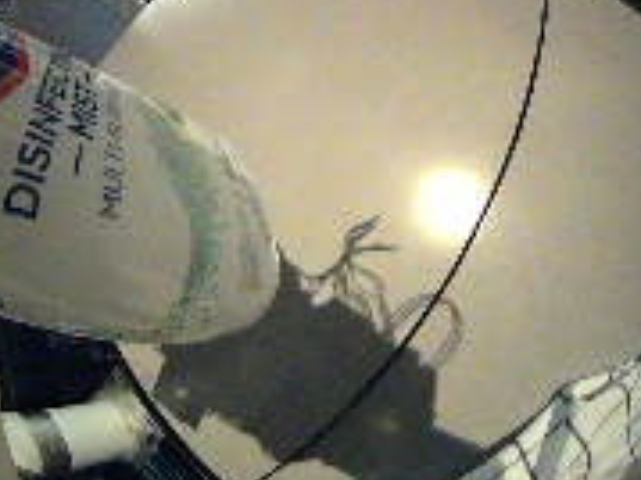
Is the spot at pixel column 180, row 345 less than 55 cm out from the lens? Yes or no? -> Yes
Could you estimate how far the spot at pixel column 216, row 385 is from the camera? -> 25.1 cm
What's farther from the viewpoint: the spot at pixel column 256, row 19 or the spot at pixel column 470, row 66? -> The spot at pixel column 256, row 19
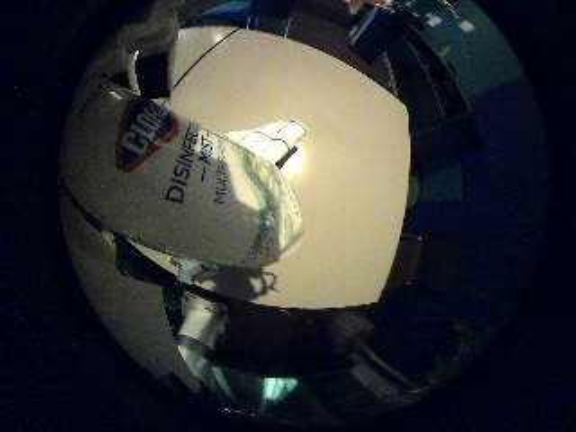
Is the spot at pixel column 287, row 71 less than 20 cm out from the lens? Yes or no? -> No
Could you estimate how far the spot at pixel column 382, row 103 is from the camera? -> 44.4 cm
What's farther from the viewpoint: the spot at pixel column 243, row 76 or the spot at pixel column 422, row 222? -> The spot at pixel column 422, row 222
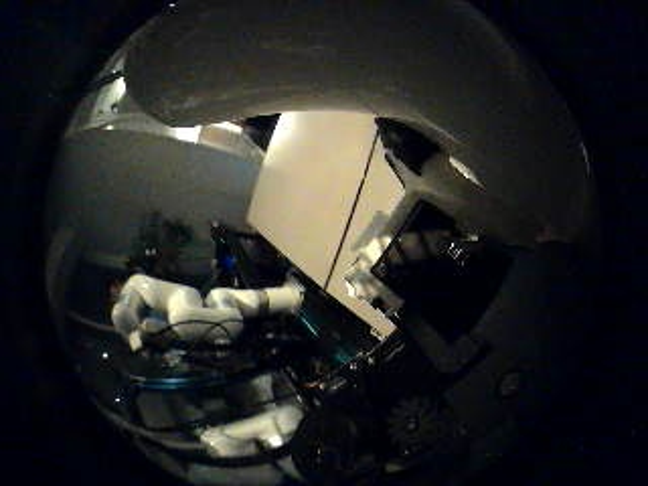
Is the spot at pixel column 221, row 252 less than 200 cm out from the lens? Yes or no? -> Yes
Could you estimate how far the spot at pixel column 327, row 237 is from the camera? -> 44.5 cm
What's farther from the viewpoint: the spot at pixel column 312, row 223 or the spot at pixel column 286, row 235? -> The spot at pixel column 286, row 235
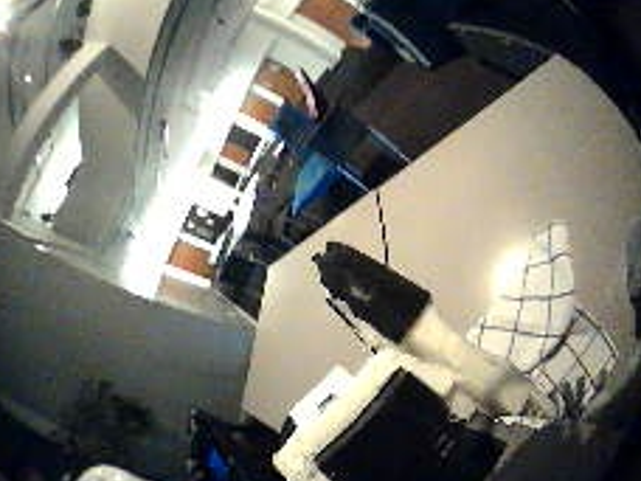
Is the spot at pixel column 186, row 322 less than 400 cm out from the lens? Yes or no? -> Yes
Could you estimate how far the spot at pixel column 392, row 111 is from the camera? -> 250.5 cm
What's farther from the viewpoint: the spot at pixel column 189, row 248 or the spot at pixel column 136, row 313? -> The spot at pixel column 189, row 248
